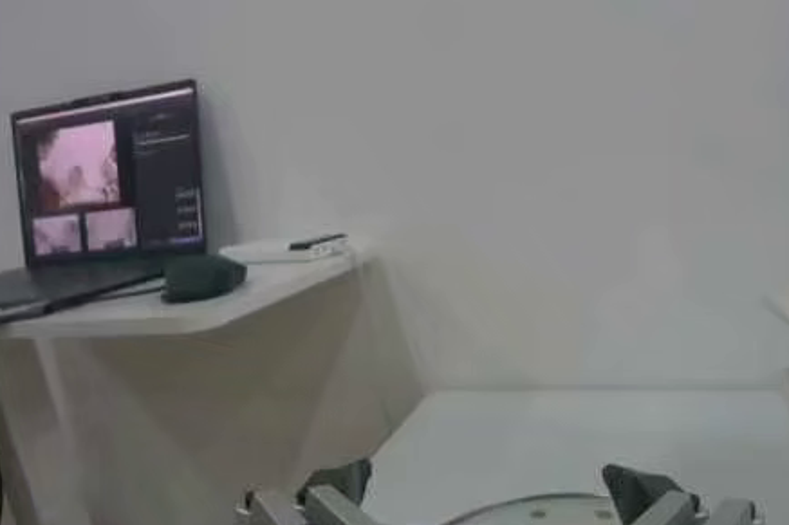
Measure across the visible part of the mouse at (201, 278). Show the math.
Actual size ≈ 7.4 cm
Edge pixels: (165, 278), (244, 278)
Apparent size = 244 - 165 = 79 px
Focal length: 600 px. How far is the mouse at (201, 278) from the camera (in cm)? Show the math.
Distance = focal length * actual size / apparent size = 600 * 7.4 / 79 = 56.2 cm
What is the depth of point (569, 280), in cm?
75.4
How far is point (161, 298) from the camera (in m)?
0.582
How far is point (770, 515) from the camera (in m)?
0.484
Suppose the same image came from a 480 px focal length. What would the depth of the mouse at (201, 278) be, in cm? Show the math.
Distance = focal length * actual size / apparent size = 480 * 7.4 / 79 = 45.0 cm
